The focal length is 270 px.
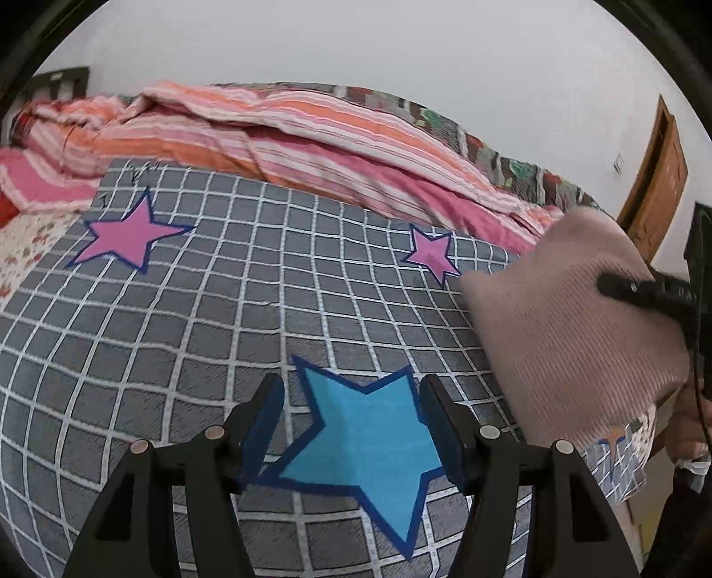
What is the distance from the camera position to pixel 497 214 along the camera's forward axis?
0.491 m

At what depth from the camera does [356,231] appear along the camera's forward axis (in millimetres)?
409

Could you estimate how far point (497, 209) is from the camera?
479 millimetres

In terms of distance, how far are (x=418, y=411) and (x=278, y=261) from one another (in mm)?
236

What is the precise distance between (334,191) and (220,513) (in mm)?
437

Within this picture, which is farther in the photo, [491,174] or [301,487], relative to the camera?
[491,174]

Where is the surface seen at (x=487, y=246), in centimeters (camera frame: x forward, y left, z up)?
(46.9, -25.7, 12.1)

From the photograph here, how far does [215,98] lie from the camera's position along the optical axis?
320 mm

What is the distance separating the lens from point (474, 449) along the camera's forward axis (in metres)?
0.070

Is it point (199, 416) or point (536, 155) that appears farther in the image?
point (536, 155)

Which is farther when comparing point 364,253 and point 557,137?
point 557,137

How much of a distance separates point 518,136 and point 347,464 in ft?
2.751

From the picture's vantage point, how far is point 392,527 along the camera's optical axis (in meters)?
0.133

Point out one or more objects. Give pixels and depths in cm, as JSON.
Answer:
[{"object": "checked bedspread", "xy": [222, 311], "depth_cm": 22.9}]

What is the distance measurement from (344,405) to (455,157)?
528 millimetres

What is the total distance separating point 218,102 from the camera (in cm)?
31.7

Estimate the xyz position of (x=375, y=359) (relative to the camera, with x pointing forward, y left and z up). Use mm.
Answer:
(252, -22, -47)

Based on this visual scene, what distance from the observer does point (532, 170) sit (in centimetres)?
55.8
